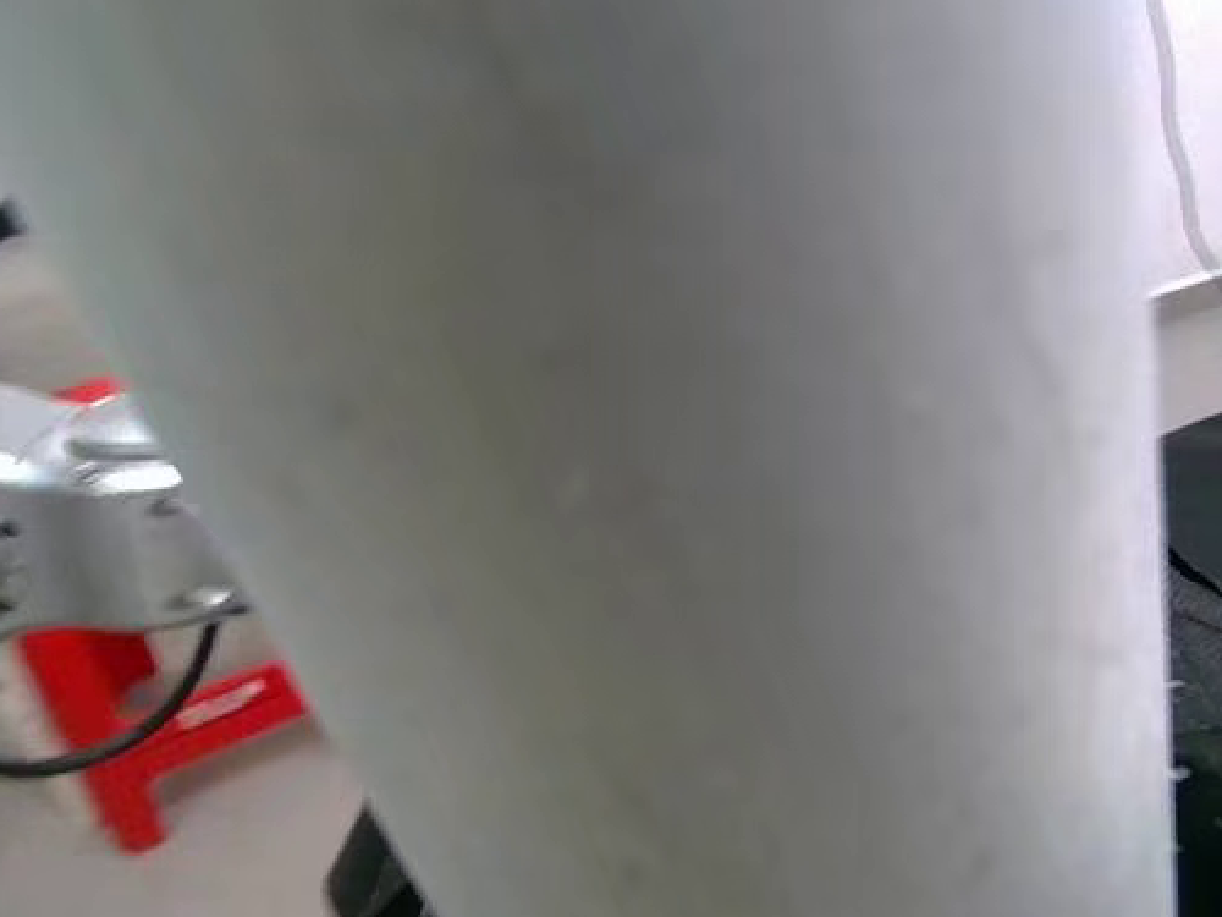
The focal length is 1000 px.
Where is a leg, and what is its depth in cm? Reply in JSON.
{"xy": [683, 399], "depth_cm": 4.6}
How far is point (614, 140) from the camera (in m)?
0.042
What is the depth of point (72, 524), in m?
0.271
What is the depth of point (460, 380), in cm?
4.6
